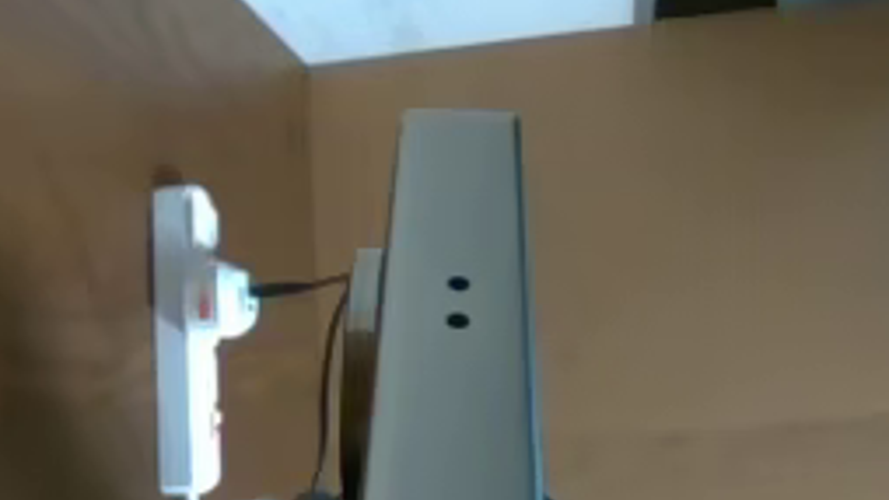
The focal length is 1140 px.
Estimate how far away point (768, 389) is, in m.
1.084
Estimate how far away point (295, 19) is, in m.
1.123
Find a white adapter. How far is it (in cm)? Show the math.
Location: (201, 288)
Opposite edges: (201, 189), (211, 486)
Size in the image = √((211 - 201)² + (486 - 189)²) = 297 px
True size ≈ 20.6 cm
Distance = focal length · true size / size in the image = 1140 · 20.6 / 297 = 79.1 cm
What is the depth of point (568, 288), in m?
1.141
